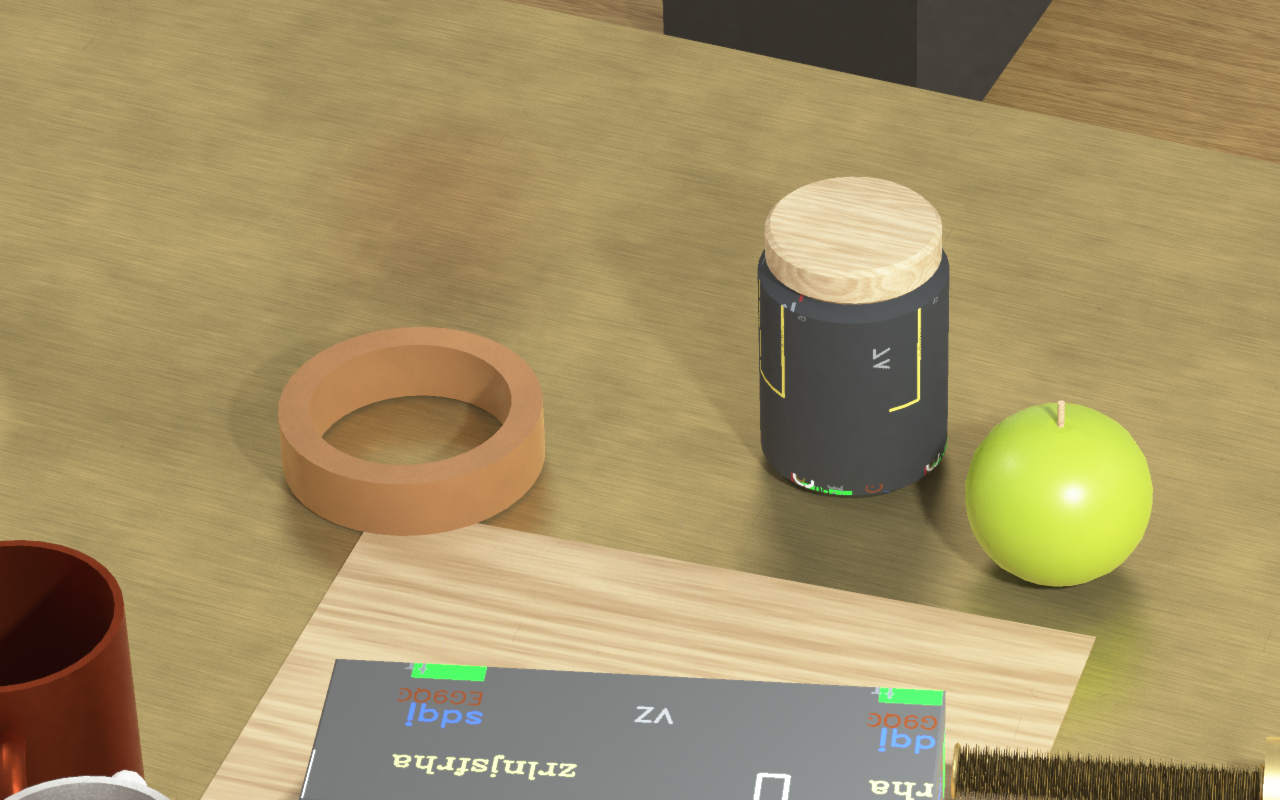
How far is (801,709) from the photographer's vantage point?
136.2cm

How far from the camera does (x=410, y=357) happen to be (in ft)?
6.029

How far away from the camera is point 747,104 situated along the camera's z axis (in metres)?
2.009

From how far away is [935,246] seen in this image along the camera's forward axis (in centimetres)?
174.2

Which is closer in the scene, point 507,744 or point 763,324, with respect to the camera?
point 507,744

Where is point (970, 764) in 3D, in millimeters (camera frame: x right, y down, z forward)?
(112, 123, 1629)

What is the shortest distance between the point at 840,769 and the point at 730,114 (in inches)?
27.52

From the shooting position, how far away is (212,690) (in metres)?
1.711

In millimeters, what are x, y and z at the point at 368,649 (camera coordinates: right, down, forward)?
(-97, 89, 1725)

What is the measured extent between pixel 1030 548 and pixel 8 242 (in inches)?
18.53

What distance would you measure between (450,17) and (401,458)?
0.315m

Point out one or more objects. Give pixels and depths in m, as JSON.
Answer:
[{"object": "jar", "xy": [853, 337], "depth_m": 1.739}]

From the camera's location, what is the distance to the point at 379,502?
1.770 metres

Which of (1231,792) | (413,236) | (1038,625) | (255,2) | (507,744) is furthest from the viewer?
(255,2)

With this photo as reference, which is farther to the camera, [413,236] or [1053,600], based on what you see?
[413,236]

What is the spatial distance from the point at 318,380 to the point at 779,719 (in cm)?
49.6

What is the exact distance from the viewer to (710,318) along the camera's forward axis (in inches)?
74.25

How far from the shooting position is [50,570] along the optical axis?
1.607 meters
